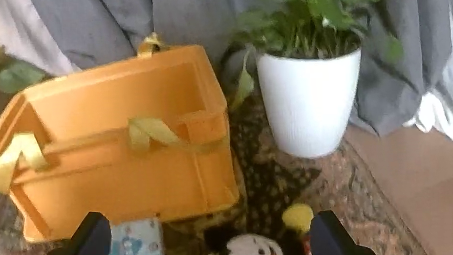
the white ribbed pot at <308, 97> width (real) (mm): 116
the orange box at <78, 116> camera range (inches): 18.3
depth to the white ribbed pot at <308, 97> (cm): 37.1
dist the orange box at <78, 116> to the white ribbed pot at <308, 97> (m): 0.332
